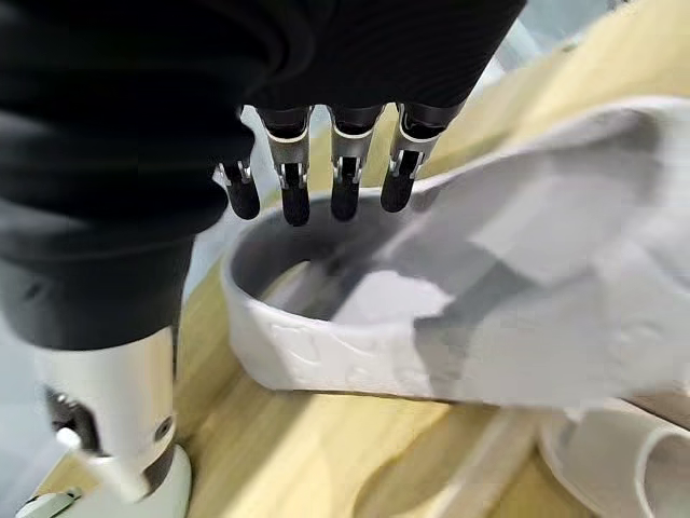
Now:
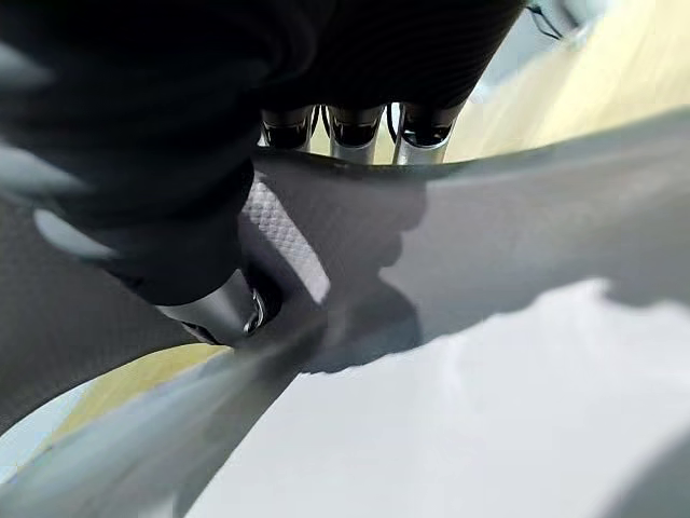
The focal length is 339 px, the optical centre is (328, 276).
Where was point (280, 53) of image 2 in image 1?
on the gripper
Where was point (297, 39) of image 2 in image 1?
on the gripper
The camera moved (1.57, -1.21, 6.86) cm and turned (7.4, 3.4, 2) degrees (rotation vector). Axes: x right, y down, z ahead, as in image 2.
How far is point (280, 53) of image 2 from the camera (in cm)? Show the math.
Match in image 1: it moves with the camera, so can't triangulate
Estimated depth ~ 5.3 cm
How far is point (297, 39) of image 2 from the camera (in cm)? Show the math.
Match in image 1: it moves with the camera, so can't triangulate
Estimated depth ~ 5.2 cm
